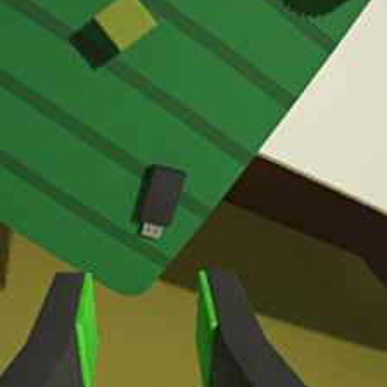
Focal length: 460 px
**Question:** Along the optical axis, what's the offset from the block located at [125, 21] to the surface at [217, 80]? Measure in centimetres.
**Answer:** approx. 2.8 centimetres

**Question:** Could you work out the distance between the block located at [125, 21] and the plug located at [161, 199]? Measure in centimetres.
**Answer:** approx. 7.6 centimetres

**Question:** distance from camera to the plug located at [161, 199]? Measure in centimetres.
**Answer:** approx. 19.4 centimetres

**Question:** I'm wondering how far the surface at [215, 149] is from the surface at [185, 176]. Measure in centimetres.
**Answer:** approx. 1.7 centimetres

